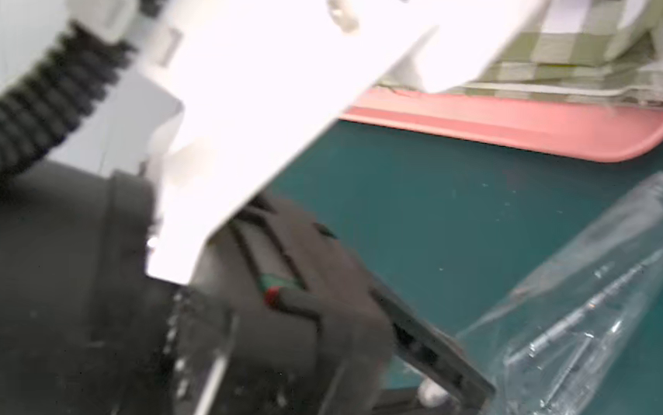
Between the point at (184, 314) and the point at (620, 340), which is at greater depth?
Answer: The point at (620, 340)
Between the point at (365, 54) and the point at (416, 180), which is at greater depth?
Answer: The point at (416, 180)
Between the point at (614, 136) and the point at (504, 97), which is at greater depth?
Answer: The point at (504, 97)
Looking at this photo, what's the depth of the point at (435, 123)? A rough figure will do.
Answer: Roughly 0.35 m
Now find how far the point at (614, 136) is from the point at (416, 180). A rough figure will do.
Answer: Roughly 0.13 m
